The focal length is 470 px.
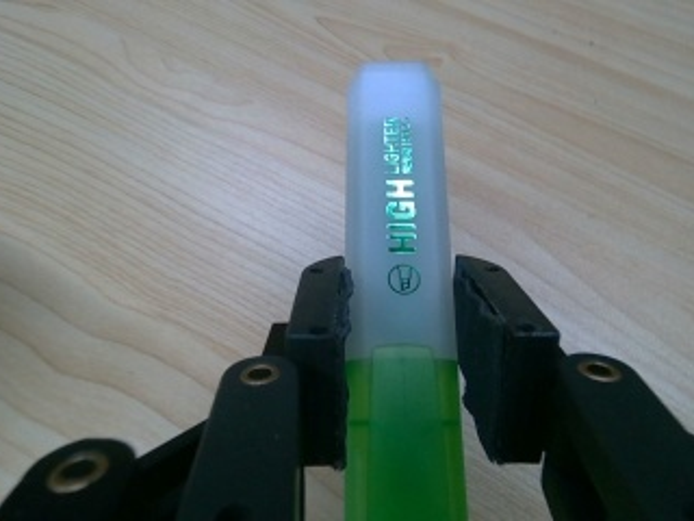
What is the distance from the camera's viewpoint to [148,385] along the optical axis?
155 millimetres

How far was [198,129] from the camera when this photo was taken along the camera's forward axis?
0.20m

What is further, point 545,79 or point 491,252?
point 545,79

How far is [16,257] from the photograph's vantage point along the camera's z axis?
0.17 meters

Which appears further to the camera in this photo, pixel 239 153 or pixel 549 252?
pixel 239 153

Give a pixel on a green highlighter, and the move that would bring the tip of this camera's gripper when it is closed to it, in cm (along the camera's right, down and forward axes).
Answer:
(397, 270), offset (-0.2, -0.5, -2.6)

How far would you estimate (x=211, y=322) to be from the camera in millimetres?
164

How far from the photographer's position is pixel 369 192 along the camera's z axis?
93 millimetres

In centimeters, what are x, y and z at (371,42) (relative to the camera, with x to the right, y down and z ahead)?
(1.2, -10.3, 22.1)

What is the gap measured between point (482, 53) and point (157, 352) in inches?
7.44

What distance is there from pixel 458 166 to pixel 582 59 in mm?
88

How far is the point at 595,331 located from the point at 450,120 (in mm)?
102

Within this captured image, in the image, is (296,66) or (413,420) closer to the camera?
(413,420)

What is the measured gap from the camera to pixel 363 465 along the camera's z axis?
7.4cm

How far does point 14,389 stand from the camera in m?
0.15

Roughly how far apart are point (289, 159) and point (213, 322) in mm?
72

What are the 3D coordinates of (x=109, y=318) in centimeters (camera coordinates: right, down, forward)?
(-8.2, 2.0, 16.5)

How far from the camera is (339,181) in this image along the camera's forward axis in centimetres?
18.8
